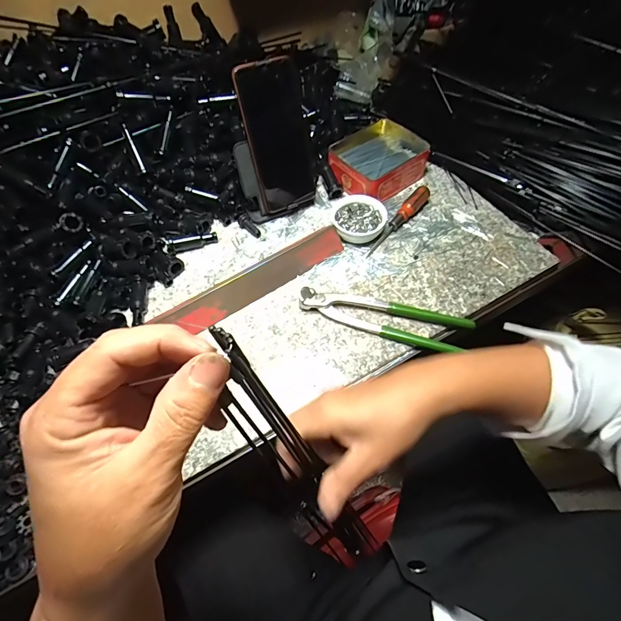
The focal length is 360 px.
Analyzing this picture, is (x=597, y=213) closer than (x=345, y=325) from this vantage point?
No

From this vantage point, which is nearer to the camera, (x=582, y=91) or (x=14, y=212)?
(x=14, y=212)

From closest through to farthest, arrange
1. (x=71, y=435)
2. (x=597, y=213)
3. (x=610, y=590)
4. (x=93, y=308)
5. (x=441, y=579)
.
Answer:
(x=71, y=435) → (x=610, y=590) → (x=441, y=579) → (x=93, y=308) → (x=597, y=213)

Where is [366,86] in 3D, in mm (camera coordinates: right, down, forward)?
(99, -392, 648)

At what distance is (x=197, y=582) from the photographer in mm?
435

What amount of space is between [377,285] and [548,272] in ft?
0.761

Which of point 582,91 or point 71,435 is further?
point 582,91

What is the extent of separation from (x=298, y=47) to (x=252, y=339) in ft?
1.991

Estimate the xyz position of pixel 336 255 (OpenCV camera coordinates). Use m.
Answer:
(0.034, -0.072, 0.480)

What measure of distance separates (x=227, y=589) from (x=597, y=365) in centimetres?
45.4

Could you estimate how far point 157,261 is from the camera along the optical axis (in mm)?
466

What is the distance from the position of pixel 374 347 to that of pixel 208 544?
0.323 metres

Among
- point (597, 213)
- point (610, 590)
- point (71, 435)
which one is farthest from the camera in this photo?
point (597, 213)

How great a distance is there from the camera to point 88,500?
0.432ft

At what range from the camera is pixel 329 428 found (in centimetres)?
26.9

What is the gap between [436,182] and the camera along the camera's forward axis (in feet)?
1.839

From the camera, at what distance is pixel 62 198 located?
457 millimetres

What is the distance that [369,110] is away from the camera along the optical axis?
0.660m

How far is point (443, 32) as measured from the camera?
66.3 cm

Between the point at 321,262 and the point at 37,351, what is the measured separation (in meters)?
0.342

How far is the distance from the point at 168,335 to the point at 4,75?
54.9 centimetres

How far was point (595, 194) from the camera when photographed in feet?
1.587

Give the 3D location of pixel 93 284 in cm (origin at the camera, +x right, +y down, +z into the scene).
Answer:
(-25.8, -3.0, 43.4)
